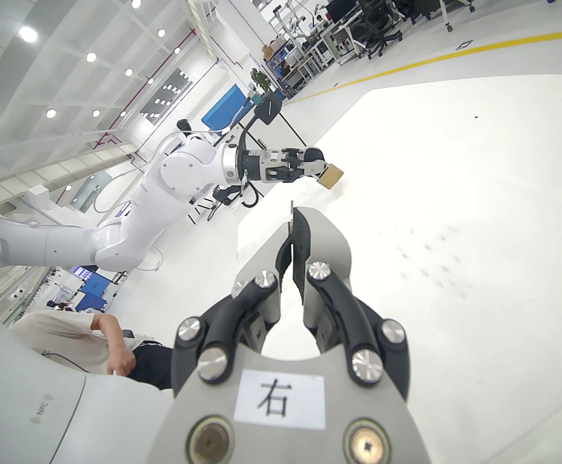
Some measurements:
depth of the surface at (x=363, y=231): 11.8 inches
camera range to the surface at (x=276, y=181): 15.0 inches
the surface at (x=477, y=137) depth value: 9.9 inches
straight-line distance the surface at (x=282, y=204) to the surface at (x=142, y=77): 267.8 inches
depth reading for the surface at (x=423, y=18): 115.3 inches
